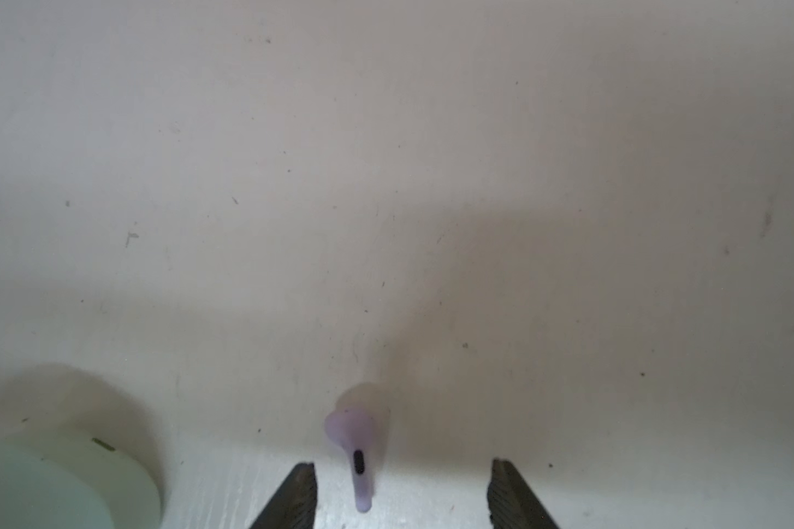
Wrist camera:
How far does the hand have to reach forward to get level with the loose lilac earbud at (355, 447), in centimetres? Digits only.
3

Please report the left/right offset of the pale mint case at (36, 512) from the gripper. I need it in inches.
4 left

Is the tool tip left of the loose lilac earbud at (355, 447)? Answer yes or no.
no

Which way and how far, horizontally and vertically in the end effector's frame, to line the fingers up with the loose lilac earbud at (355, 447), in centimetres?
2 left; 2 down

